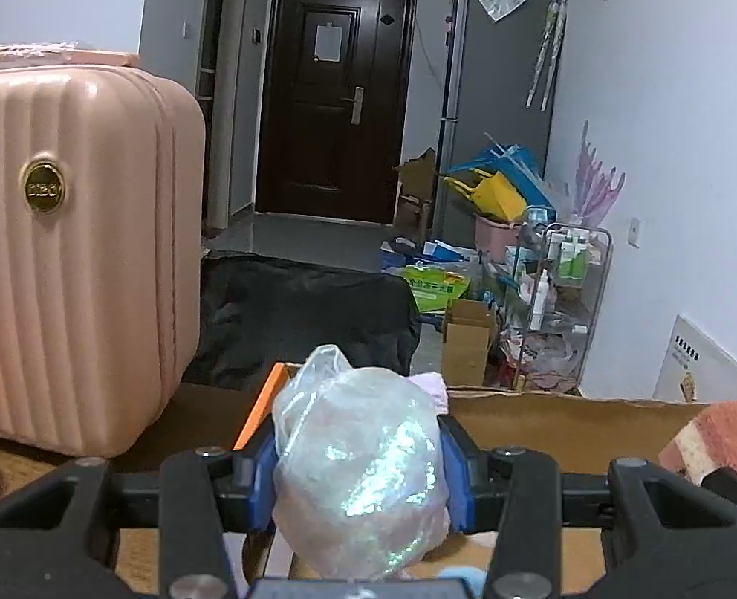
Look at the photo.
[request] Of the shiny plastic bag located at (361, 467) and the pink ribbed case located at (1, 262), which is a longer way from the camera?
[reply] The pink ribbed case lies farther out.
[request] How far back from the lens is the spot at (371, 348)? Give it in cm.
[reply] It's 108.6 centimeters away.
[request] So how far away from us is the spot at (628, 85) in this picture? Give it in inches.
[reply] 65.6 inches or so.
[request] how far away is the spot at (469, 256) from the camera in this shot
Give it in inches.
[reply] 104.7 inches or so.
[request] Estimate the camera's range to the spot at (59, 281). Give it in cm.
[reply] Depth: 25.6 centimeters.
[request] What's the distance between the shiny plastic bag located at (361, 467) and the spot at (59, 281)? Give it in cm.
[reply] Best guess: 21.1 centimeters.
